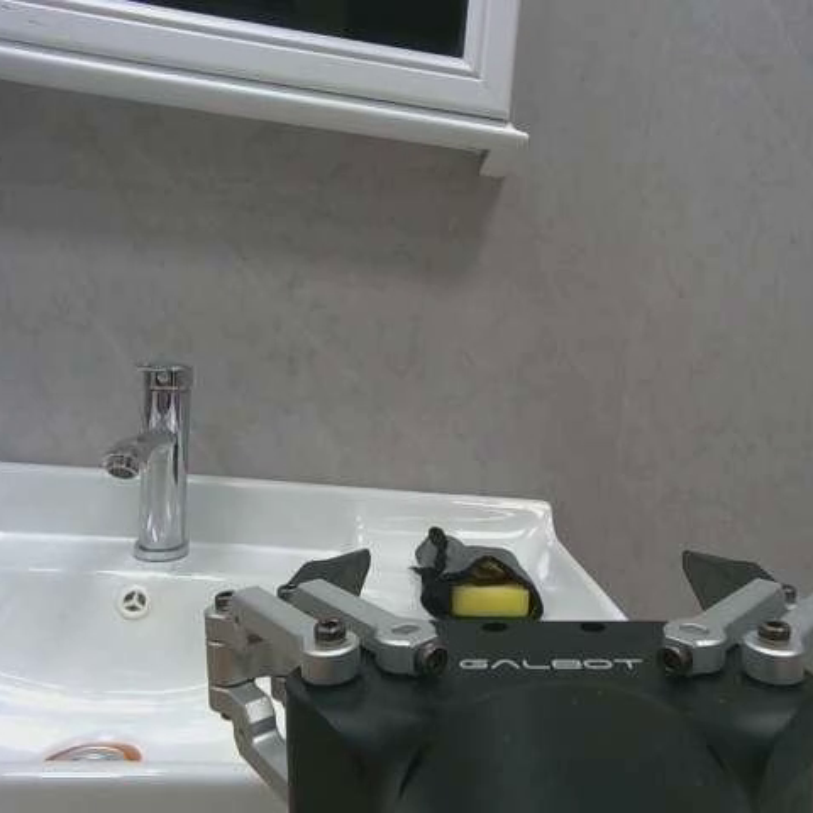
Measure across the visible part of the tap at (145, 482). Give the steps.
True size ≈ 19.2 cm
Edge pixels: (143, 559), (149, 364)
Size in pixels = √((149 − 143)² + (559 − 364)²) = 195 px
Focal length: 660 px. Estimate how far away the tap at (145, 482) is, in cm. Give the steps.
Distance from the camera = focal length × true size ÷ size in pixels = 660 × 19.2 ÷ 195 = 65.0 cm
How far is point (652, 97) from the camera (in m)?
0.748
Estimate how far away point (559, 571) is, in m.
0.654
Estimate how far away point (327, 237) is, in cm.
71.6
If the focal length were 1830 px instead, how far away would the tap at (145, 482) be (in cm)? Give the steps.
Distance from the camera = focal length × true size ÷ size in pixels = 1830 × 19.2 ÷ 195 = 180.2 cm
